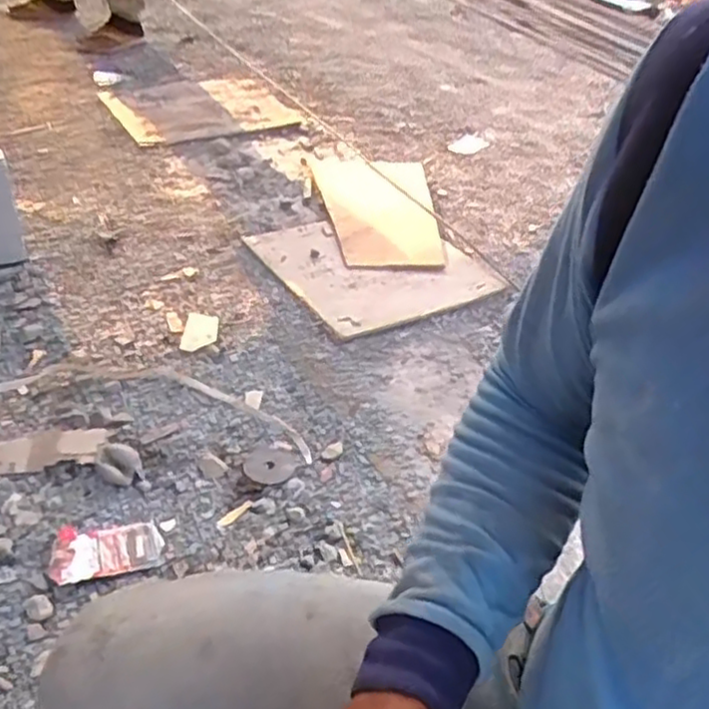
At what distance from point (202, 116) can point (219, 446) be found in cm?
129.4

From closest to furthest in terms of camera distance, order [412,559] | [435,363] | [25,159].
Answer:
[412,559]
[435,363]
[25,159]

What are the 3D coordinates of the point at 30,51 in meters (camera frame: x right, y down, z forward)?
(-1.086, -1.017, 2.540)

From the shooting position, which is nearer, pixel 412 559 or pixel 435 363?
pixel 412 559

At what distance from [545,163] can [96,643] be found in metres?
1.866

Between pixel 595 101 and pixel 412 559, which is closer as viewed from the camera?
pixel 412 559

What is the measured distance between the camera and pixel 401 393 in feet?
3.902

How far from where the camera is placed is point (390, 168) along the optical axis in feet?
6.214

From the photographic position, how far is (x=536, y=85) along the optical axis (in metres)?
2.601

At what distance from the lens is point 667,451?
0.235m

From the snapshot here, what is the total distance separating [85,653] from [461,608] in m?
0.278

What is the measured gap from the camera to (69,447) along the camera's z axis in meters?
1.041

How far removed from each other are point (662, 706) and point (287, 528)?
73.4 cm

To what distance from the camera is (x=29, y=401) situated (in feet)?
3.650

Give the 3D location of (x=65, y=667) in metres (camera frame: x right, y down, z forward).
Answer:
(-0.193, 0.210, 0.501)

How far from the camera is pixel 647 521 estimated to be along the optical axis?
248 millimetres

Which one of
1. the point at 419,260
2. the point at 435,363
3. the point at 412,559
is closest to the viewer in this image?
the point at 412,559

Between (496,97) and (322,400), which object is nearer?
(322,400)

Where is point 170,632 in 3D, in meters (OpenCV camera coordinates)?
(-0.124, 0.188, 0.502)

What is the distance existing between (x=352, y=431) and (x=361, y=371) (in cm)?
14.6

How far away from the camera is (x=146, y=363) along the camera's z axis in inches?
47.91

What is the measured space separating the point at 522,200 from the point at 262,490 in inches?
44.47

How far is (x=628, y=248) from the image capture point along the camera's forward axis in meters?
0.258
